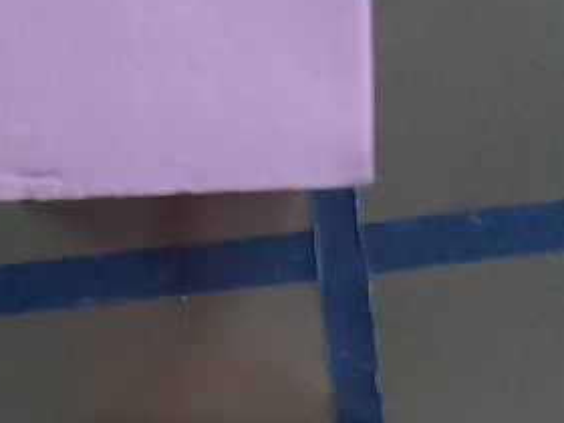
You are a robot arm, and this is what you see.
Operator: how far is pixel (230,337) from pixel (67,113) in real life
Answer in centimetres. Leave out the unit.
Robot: 7.0
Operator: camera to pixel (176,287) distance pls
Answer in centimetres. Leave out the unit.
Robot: 17.5
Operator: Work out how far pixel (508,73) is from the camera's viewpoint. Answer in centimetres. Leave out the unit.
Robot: 18.1
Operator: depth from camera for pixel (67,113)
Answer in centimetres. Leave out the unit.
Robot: 11.9
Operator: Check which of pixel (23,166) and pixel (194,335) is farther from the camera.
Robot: pixel (194,335)
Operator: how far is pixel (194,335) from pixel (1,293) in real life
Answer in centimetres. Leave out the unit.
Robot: 3.7
